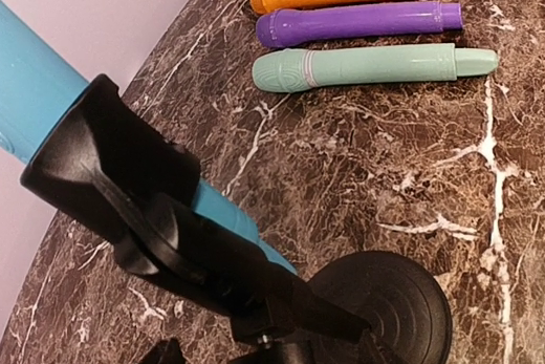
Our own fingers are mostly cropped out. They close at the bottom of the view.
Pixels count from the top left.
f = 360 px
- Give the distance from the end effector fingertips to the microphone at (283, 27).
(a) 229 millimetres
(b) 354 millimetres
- (b) 354 millimetres
